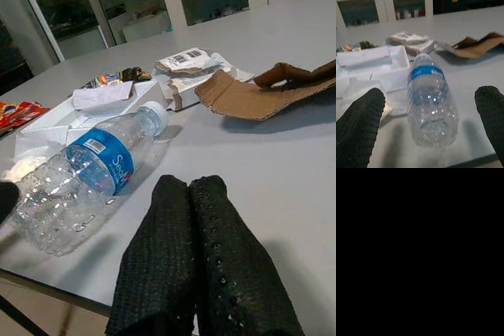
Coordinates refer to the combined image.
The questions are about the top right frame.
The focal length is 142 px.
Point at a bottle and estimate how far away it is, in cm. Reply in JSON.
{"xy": [429, 102], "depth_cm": 13.4}
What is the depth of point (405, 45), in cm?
32.4
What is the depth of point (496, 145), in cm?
7.4
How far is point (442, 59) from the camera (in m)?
0.305
